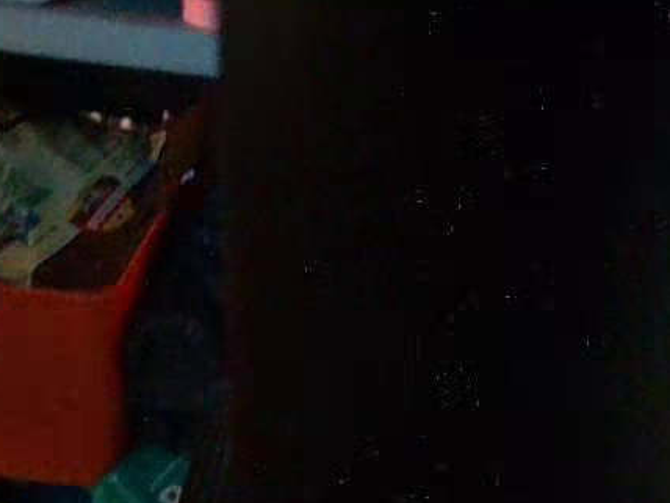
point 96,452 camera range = 0.42 metres
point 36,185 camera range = 0.46 metres
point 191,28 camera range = 0.28 metres
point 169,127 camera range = 0.51 metres
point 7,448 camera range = 0.42 metres
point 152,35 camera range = 0.28 metres
